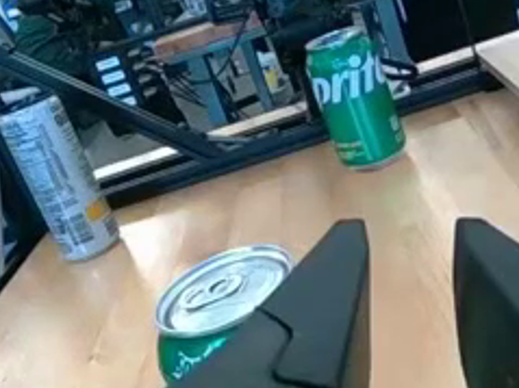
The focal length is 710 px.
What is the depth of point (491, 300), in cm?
8.9
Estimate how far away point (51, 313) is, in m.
0.57
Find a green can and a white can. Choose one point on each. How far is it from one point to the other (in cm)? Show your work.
Green can: pixel (220, 291), depth ≈ 25.2 cm
White can: pixel (35, 128), depth ≈ 62.1 cm
Difference in the image plane ≈ 23.7 cm
Depth difference = 62.1 - 25.2 = 36.9 cm
Distance = √(difference in the image plane² + depth difference²) = √(23.7² + 36.9²) = 43.9 cm
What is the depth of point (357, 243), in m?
0.09
